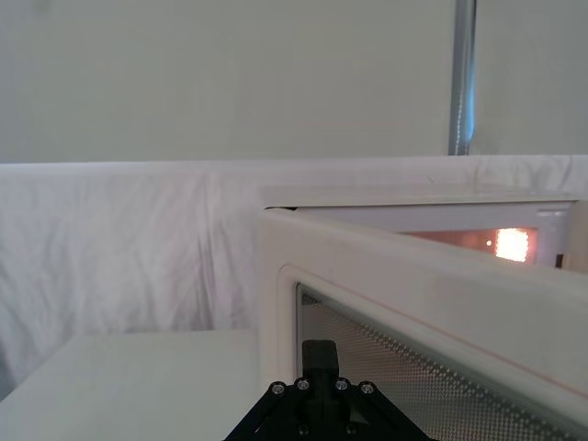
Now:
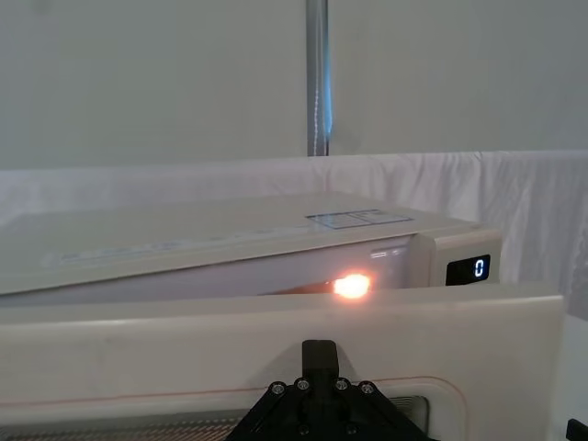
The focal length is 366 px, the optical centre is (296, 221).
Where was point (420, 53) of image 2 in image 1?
[569, 60]
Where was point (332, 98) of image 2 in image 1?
[474, 107]
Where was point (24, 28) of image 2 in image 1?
[241, 63]
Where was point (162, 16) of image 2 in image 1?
[335, 46]
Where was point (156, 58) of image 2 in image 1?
[328, 78]
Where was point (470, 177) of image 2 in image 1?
out of view
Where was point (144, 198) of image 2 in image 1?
[330, 183]
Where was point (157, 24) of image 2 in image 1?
[331, 52]
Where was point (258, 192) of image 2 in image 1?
[415, 183]
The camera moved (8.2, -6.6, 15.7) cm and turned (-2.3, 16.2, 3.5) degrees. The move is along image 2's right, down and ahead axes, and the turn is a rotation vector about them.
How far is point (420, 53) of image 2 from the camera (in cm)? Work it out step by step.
Match in image 1: (569, 60)
Lens distortion: small
Without the rotation = (569, 60) rotated by (2.3, -16.2, -3.5) degrees = (427, 55)
Parallax in x = 427 − 420 = 7 px, too small to triangulate
Depth ≈ 94.2 cm
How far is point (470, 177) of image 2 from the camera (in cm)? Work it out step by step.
Match in image 1: out of view, so can't triangulate
Depth ≈ 75.9 cm
